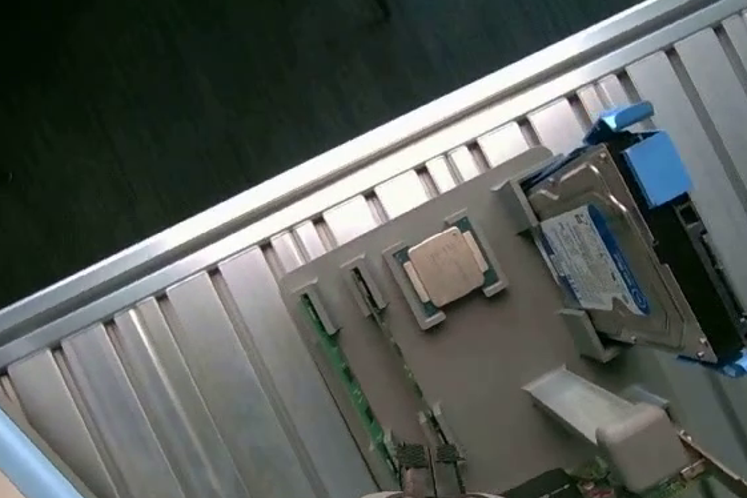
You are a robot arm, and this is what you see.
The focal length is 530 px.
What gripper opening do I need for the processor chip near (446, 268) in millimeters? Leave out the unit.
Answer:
49
